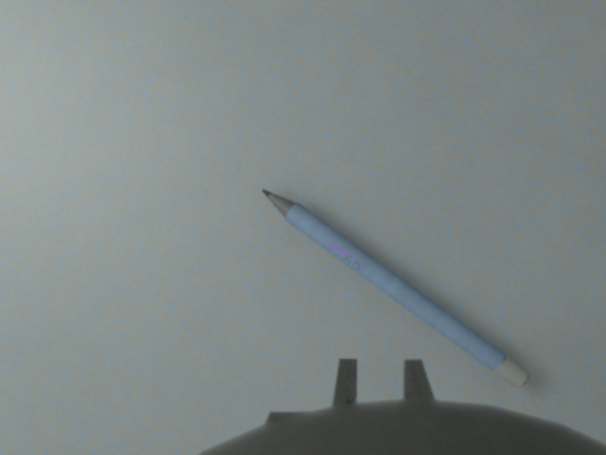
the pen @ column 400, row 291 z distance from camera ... 21.6 centimeters
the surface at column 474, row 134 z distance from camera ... 21.8 centimeters
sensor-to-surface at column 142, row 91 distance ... 24.2 centimeters
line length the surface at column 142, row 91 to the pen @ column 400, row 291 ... 14.1 centimeters
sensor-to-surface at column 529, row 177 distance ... 21.5 centimeters
